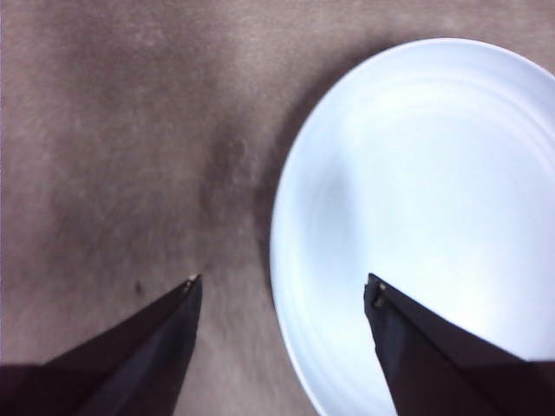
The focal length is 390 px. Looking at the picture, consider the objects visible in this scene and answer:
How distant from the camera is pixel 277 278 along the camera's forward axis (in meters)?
0.18

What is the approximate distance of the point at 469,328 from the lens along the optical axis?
19.6 centimetres

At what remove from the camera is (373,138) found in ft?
0.64

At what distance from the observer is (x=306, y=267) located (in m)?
0.18

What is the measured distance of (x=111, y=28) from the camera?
0.585 ft

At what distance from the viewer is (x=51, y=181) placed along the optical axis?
6.42 inches

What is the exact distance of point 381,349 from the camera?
0.12 m

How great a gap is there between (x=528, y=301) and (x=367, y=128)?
122mm

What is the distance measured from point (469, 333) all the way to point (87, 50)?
0.598ft

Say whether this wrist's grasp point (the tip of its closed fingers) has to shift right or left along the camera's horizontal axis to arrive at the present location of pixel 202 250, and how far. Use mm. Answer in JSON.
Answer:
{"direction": "left", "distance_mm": 37}

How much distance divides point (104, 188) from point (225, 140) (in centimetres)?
5.6

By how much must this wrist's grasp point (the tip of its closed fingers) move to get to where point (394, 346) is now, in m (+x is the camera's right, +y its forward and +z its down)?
(0.030, -0.012, 0.009)

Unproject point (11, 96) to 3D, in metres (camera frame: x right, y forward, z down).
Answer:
(-0.113, 0.164, -0.047)

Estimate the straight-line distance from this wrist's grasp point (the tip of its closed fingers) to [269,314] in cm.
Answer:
5.6

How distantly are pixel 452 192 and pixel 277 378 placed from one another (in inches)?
4.94

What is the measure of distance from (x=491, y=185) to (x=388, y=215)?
0.204ft

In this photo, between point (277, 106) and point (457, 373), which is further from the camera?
point (277, 106)

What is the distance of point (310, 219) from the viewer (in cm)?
18.3

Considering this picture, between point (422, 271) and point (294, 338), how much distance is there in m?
0.07

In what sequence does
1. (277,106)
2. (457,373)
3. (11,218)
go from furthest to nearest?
(277,106)
(11,218)
(457,373)

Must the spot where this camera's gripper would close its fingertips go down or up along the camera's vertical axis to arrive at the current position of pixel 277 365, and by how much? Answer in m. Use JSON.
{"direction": "down", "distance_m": 0.040}

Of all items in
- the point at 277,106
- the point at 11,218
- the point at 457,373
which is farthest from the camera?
the point at 277,106

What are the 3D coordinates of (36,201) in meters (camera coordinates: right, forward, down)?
(-0.100, 0.161, -0.003)

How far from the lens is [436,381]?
0.288 feet

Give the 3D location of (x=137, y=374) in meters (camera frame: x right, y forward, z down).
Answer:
(-0.033, 0.088, 0.037)

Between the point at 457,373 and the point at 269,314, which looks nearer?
the point at 457,373

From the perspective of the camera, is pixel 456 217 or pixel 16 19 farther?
pixel 456 217
